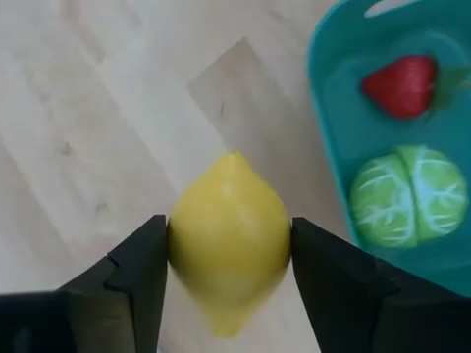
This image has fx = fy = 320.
1. Name the side of the yellow lemon where the green ball is, left or right.
Right.
2. Right or left: which direction should I push the green ball to widen its gap from the photo's centre line?
Right.
3. Would an on-camera flash light the teal tupperware more strongly than the yellow lemon?
No.
4. With equal real widths, which would appear wider in the image: the teal tupperware or the yellow lemon?
The yellow lemon.
5. In pixel coordinates where y counts downward from the top row, which of the teal tupperware or the green ball has the smaller y value?
The teal tupperware.
6. To slide the yellow lemon away from the teal tupperware, which way should I push it, right or left, from the camera's view?
Left.
